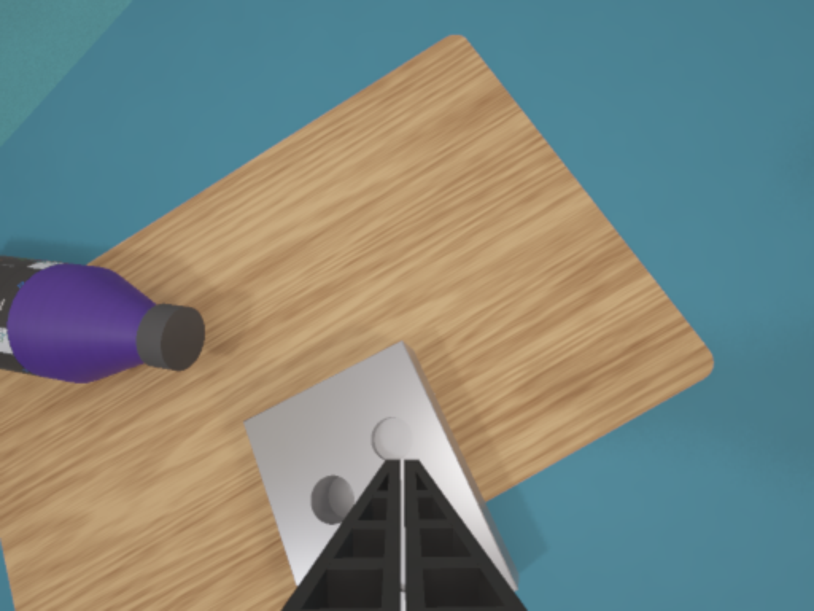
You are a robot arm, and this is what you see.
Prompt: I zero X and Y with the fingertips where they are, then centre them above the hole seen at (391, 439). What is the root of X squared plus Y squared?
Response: 21 mm

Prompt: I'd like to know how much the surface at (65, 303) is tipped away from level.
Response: 27°

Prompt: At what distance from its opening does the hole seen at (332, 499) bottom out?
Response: 20 mm

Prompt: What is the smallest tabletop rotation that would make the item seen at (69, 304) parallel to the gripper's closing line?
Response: 11°

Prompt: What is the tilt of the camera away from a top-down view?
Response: 20°

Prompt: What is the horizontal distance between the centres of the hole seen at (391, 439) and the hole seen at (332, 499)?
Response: 34 mm

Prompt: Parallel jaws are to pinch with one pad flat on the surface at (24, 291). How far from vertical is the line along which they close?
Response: 15°

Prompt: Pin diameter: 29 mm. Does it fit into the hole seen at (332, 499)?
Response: no

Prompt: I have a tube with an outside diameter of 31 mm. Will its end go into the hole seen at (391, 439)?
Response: no

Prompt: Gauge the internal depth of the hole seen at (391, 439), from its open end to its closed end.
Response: 5 mm

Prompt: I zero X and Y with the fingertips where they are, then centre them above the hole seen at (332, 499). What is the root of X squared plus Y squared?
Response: 45 mm

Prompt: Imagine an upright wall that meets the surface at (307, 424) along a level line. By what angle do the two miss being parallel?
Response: 90°

